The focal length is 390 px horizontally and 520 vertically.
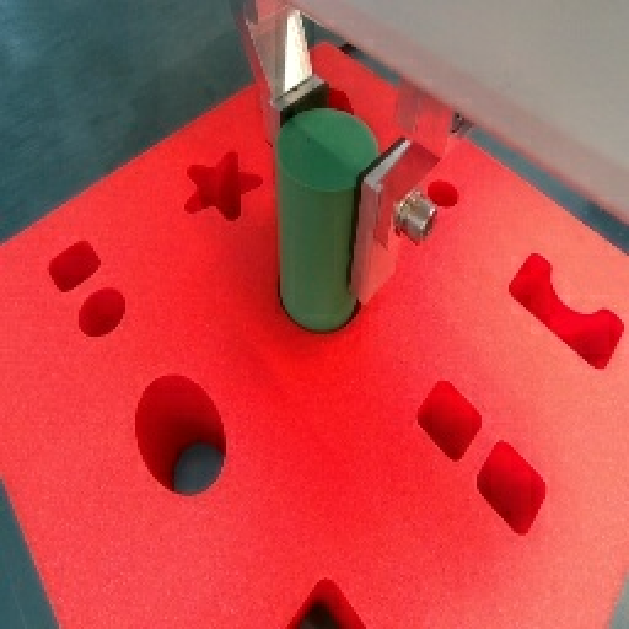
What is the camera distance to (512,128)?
0.206ft

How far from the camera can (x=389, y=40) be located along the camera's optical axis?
7.3 centimetres

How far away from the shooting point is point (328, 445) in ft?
0.426

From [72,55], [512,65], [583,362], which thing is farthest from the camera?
[72,55]

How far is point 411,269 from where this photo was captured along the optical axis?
16.5cm

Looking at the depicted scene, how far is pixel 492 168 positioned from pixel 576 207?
0.109 metres

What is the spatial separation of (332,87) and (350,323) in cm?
12.6

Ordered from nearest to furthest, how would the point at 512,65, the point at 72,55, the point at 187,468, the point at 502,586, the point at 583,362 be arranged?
the point at 512,65, the point at 502,586, the point at 583,362, the point at 187,468, the point at 72,55

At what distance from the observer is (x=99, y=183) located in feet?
0.601

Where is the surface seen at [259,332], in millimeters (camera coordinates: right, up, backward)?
(-18, -4, -149)

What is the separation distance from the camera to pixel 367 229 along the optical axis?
11.5cm

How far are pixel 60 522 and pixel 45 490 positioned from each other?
0.010m

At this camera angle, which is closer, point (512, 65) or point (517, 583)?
point (512, 65)

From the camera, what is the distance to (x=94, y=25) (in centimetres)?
24.0

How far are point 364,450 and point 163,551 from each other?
67 mm

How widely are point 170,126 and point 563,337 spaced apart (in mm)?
254

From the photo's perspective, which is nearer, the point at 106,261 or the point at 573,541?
the point at 573,541

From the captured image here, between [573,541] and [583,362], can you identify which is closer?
[573,541]

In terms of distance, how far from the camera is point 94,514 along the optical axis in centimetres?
11.8

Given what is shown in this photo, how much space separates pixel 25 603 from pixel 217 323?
0.366ft

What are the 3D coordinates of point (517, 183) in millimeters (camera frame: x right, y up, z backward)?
(105, 50, -190)

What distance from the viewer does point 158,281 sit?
0.520 feet

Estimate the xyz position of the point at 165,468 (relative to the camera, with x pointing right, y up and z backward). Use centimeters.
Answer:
(-5.9, -4.7, -16.0)
